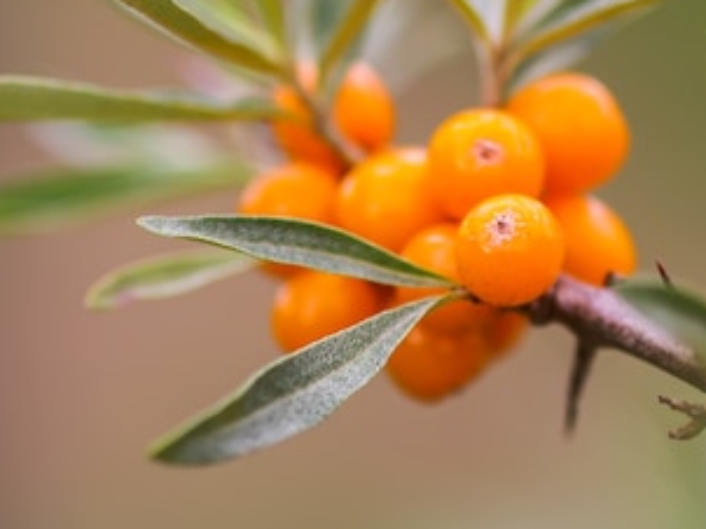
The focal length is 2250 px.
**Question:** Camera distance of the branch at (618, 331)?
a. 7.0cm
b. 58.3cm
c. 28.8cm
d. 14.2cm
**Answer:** d

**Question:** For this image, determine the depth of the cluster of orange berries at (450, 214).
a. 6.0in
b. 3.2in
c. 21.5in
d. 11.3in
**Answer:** a

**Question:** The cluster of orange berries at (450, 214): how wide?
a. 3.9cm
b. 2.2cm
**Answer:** b

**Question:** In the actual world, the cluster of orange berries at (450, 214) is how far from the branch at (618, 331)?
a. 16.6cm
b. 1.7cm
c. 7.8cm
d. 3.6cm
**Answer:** b

